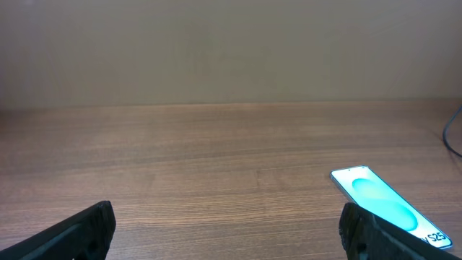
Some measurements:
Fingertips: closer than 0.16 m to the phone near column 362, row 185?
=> no
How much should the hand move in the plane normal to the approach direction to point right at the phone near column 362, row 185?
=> right 0.193 m, down 0.151 m
